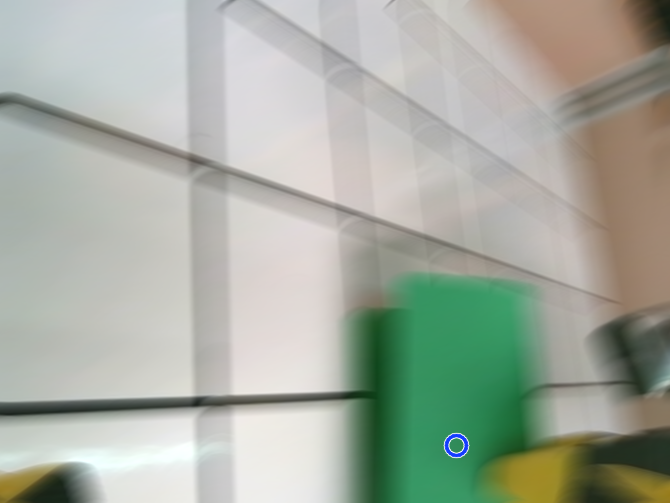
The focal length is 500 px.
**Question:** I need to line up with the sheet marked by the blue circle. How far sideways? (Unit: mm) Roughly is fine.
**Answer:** From here, 62 millimetres to the right.

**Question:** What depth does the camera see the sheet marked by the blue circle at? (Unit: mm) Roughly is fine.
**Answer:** 234 millimetres, roughly.

